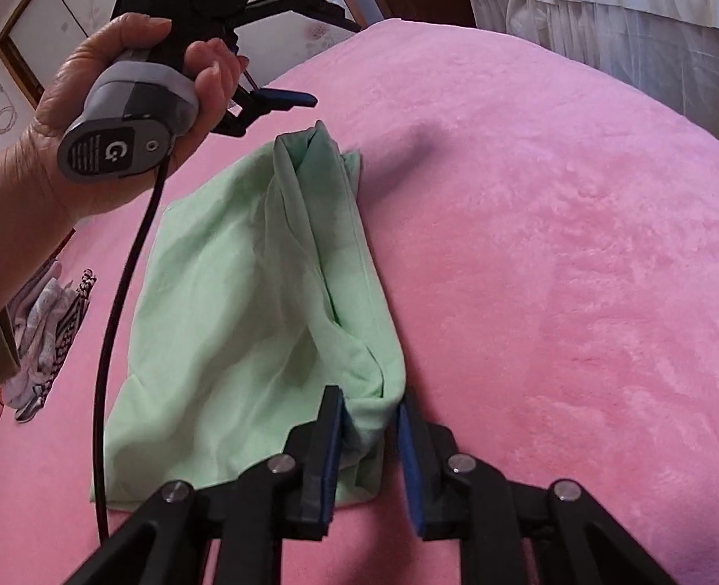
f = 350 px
the spot at pixel column 564, row 469 z-depth: 86 mm
true distance the spot at pixel column 498, row 320 to the spot at pixel column 467, row 231: 57 mm
distance from camera to the spot at pixel column 498, row 320: 131 mm
lens-to-spot at pixel column 467, row 231 distance: 170 mm
nearer item, the spot at pixel column 541, row 74 vs the spot at pixel column 181, row 387: the spot at pixel column 181, row 387
